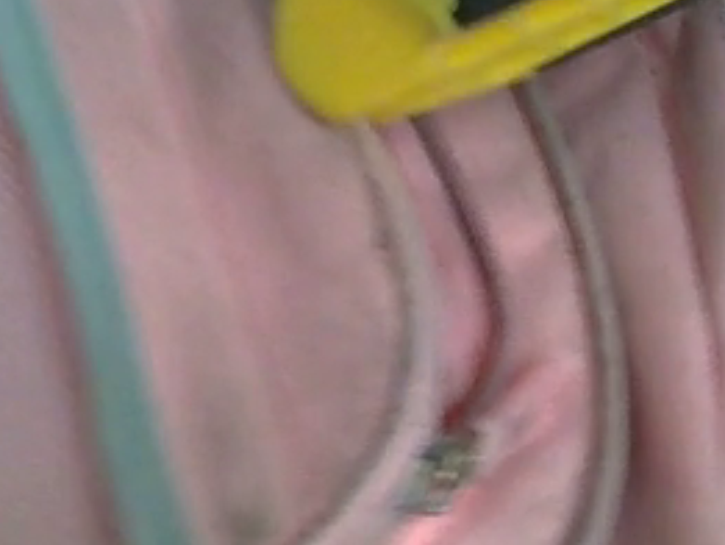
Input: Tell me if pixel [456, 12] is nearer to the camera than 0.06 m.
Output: no
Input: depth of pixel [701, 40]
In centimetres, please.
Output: around 20.0 cm
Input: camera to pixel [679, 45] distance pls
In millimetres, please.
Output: around 204 mm
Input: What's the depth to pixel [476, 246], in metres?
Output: around 0.186 m
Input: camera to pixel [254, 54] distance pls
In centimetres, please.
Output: around 18.1 cm
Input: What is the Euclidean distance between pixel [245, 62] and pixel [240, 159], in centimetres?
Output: around 1.7 cm
